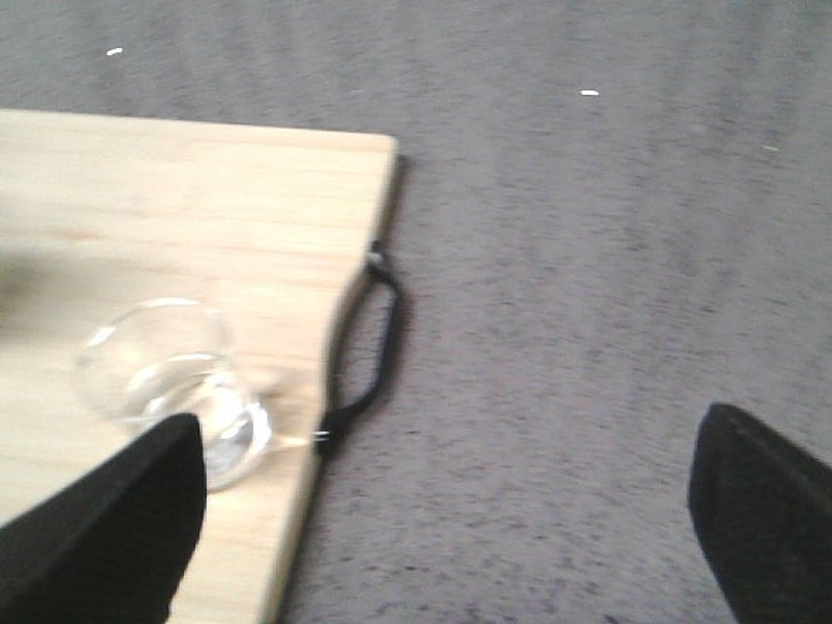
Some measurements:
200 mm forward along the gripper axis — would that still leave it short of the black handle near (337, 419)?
no
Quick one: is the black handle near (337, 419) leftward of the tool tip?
yes
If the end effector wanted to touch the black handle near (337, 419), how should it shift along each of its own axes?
left 48 mm, down 85 mm and forward 145 mm
